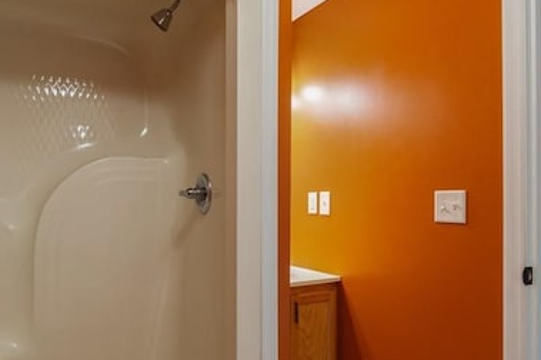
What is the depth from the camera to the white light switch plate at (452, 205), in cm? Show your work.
Opposite edges: (450, 189), (450, 224)
True span parallel to the image plane: about 12.7 cm
Apparent span = 224 - 189 = 35 px
Focal length: about 390 px
Depth = focal length * true span / apparent span = 390 * 12.7 / 35 = 141.5 cm
